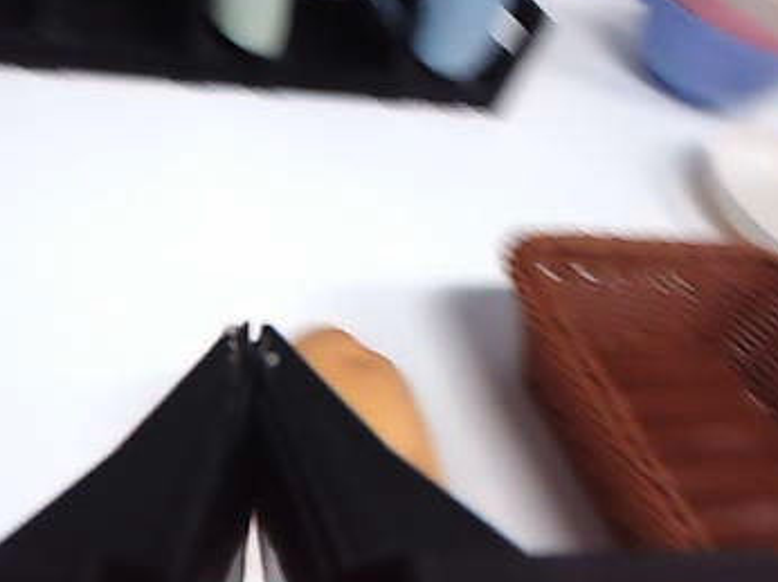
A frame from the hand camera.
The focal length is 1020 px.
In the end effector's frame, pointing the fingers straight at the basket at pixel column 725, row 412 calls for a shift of 0.232 metres to the right and 0.223 metres down.
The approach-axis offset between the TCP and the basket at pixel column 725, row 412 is 0.311 metres.
